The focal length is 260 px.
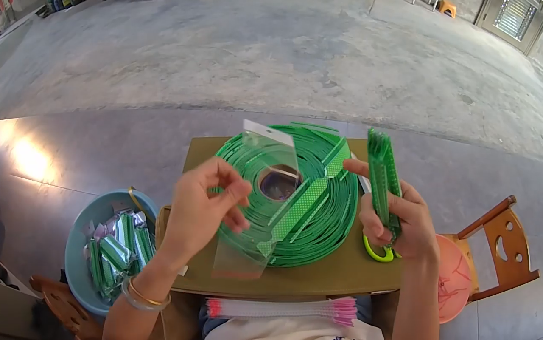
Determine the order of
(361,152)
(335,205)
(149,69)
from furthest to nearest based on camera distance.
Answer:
(149,69)
(361,152)
(335,205)

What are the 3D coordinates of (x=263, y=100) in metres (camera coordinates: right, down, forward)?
(-0.049, -0.388, 1.420)

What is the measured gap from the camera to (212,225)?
251 millimetres

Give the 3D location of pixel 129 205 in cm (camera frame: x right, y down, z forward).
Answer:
(-41.0, 9.5, 66.5)

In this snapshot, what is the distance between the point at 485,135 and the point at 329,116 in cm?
108.5

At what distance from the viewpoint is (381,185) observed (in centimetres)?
23.0

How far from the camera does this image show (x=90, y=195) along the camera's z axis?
111.1 cm

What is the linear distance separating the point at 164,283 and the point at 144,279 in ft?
0.08

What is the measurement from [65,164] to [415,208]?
1811 mm

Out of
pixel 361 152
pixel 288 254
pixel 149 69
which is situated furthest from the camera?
pixel 149 69

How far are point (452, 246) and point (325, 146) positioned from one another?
1.523 ft

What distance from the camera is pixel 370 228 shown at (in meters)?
0.25

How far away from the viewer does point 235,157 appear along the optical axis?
0.49 m

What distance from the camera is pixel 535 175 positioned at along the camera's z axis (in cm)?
105.6

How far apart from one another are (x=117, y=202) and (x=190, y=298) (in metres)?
0.38

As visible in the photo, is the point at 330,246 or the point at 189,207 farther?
the point at 330,246

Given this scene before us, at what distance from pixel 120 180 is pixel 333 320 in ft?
3.89

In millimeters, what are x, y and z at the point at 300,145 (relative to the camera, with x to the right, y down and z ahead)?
(57, -50, 519)

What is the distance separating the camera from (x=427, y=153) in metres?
1.22

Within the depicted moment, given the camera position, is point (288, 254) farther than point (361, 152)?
No

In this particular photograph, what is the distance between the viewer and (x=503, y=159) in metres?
1.16

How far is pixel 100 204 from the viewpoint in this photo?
64.1cm

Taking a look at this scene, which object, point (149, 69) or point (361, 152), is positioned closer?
point (361, 152)
